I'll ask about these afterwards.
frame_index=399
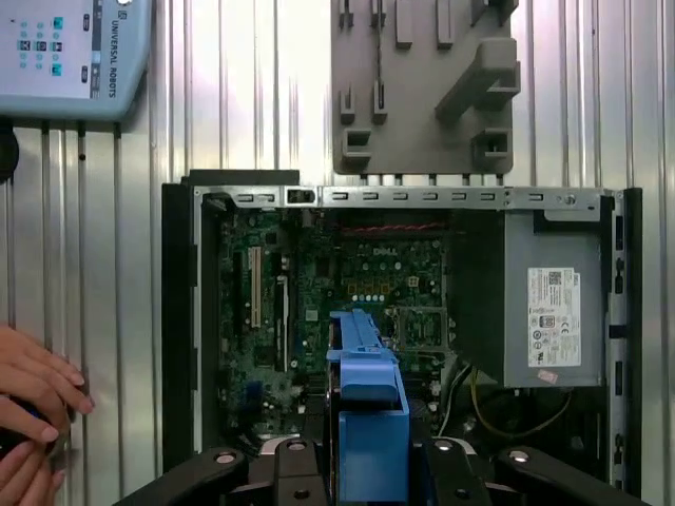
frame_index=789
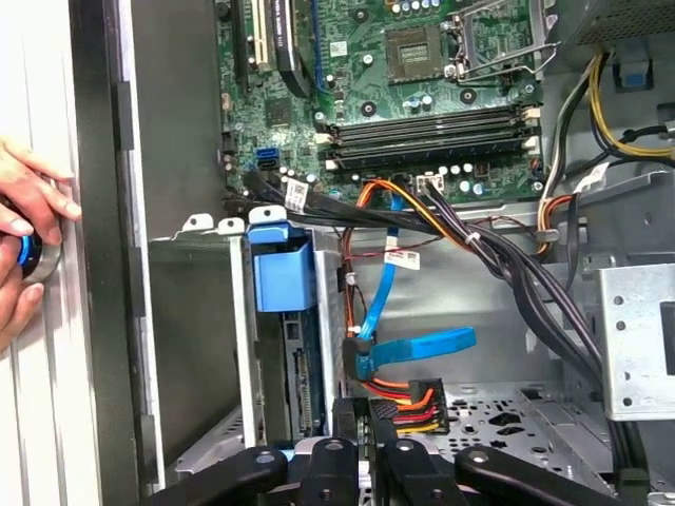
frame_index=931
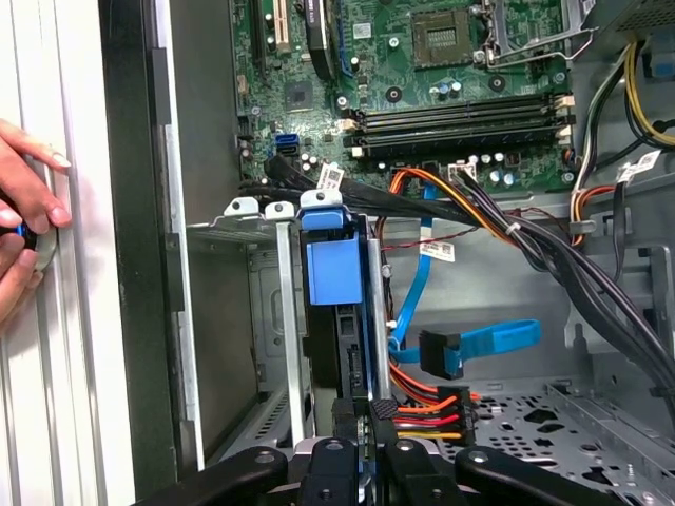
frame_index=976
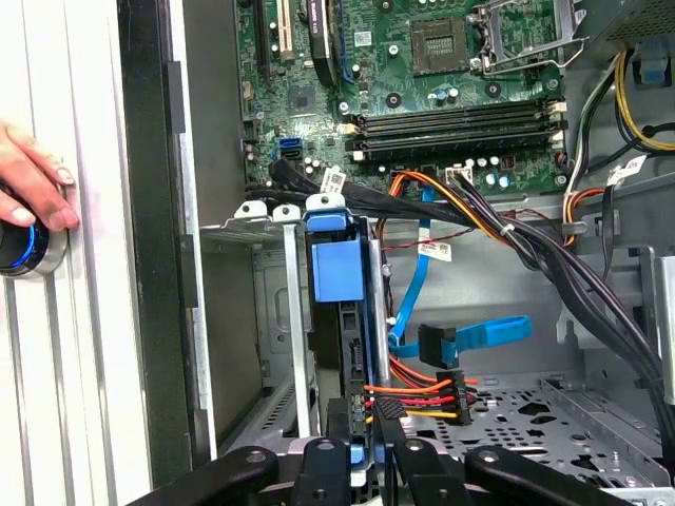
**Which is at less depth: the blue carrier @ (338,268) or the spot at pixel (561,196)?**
the blue carrier @ (338,268)

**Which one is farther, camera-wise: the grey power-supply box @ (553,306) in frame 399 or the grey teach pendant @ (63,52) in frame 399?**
the grey teach pendant

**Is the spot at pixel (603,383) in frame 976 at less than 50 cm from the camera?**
yep

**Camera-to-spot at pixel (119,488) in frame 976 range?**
36.5 cm

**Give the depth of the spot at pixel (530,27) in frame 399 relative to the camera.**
49.2 cm

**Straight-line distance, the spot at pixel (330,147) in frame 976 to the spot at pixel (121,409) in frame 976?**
28.9 cm

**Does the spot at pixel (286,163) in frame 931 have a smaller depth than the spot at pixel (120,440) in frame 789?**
nope

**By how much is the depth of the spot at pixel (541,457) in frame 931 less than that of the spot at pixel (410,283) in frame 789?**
12.2 cm

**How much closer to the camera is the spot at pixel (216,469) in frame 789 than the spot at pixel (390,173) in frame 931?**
20.6 cm

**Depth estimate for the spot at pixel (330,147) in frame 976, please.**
32.8 cm

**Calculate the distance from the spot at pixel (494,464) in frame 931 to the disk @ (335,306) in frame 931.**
9.1 cm

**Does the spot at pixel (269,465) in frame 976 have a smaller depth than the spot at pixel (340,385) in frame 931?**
yep

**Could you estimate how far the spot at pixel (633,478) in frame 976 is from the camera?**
19.0 cm

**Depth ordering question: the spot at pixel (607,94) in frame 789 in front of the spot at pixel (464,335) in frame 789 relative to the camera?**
nope

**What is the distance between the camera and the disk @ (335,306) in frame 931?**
17.9 cm

